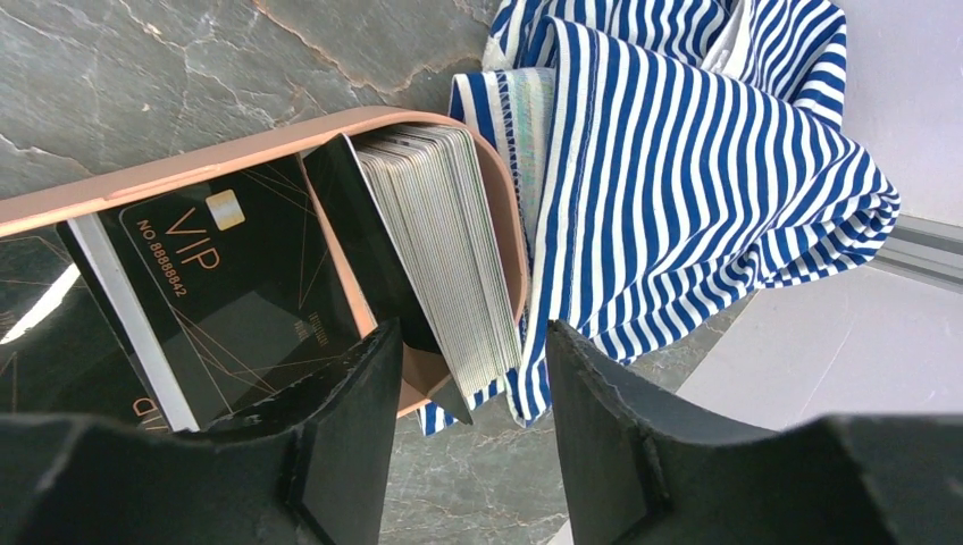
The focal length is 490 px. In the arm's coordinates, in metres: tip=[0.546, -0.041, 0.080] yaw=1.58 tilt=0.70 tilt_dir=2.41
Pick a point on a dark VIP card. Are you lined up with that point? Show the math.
Dark VIP card: pixel (227, 295)
Spot straight below the gripper: (463, 320)
Error right in the image ~ -0.064 m
Error up in the image ~ 0.007 m
Image right, in the arm's axes = (cos(yaw), sin(yaw)) = (cos(1.58), sin(1.58)) = (-0.009, 1.000)
Image up, in the arm's axes = (-sin(yaw), cos(yaw)) = (-1.000, -0.009)
Move = error right * image right + error up * image up = -0.064 * (-0.009, 1.000) + 0.007 * (-1.000, -0.009) = (-0.006, -0.064) m
Target = tip + move = (0.546, -0.041) + (-0.006, -0.064) = (0.540, -0.105) m
Length of the move = sqrt((-0.006)**2 + (-0.064)**2) = 0.064 m
Lined up (within 0.02 m)? 0.064 >= 0.02, so no
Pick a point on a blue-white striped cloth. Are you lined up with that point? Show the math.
Blue-white striped cloth: pixel (681, 148)
Spot straight below the gripper: (463, 320)
Error right in the image ~ 0.115 m
Error up in the image ~ 0.043 m
Image right, in the arm's axes = (cos(yaw), sin(yaw)) = (cos(1.58), sin(1.58)) = (-0.009, 1.000)
Image up, in the arm's axes = (-sin(yaw), cos(yaw)) = (-1.000, -0.009)
Move = error right * image right + error up * image up = 0.115 * (-0.009, 1.000) + 0.043 * (-1.000, -0.009) = (-0.044, 0.115) m
Target = tip + move = (0.546, -0.041) + (-0.044, 0.115) = (0.502, 0.074) m
Length of the move = sqrt((-0.044)**2 + 0.115**2) = 0.123 m
Lined up (within 0.02 m)? 0.123 >= 0.02, so no
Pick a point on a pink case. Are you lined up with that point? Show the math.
Pink case: pixel (227, 159)
Spot straight below the gripper: (463, 320)
Error right in the image ~ -0.058 m
Error up in the image ~ 0.052 m
Image right, in the arm's axes = (cos(yaw), sin(yaw)) = (cos(1.58), sin(1.58)) = (-0.009, 1.000)
Image up, in the arm's axes = (-sin(yaw), cos(yaw)) = (-1.000, -0.009)
Move = error right * image right + error up * image up = -0.058 * (-0.009, 1.000) + 0.052 * (-1.000, -0.009) = (-0.051, -0.058) m
Target = tip + move = (0.546, -0.041) + (-0.051, -0.058) = (0.495, -0.099) m
Length of the move = sqrt((-0.051)**2 + (-0.058)**2) = 0.077 m
Lined up (within 0.02 m)? 0.077 >= 0.02, so no
